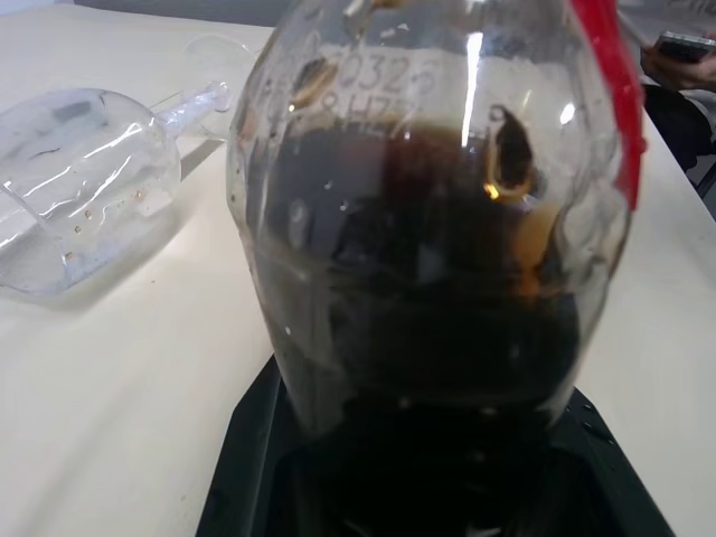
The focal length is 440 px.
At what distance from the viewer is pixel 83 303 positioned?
7.28 inches

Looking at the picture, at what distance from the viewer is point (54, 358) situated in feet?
0.536

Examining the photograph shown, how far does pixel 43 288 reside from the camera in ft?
0.543

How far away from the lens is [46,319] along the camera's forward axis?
0.583 feet

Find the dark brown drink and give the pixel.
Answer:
(436, 303)

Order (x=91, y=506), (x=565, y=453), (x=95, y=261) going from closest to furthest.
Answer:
(x=565, y=453)
(x=91, y=506)
(x=95, y=261)

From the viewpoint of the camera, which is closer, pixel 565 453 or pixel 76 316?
pixel 565 453

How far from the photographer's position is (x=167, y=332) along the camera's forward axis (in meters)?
0.175

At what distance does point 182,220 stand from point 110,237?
0.051 m

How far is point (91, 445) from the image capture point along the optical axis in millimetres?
138

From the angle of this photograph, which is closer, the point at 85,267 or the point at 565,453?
the point at 565,453

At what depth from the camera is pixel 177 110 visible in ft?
0.715

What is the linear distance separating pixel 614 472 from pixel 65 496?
14.3 cm

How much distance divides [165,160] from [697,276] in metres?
0.255

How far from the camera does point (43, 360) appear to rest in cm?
16.2

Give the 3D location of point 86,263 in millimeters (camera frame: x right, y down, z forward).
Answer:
(-105, -2, 170)

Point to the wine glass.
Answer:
(77, 190)

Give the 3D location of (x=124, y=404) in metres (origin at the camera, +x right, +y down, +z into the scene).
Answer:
(-0.080, 0.047, 0.150)

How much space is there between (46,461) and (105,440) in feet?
0.055
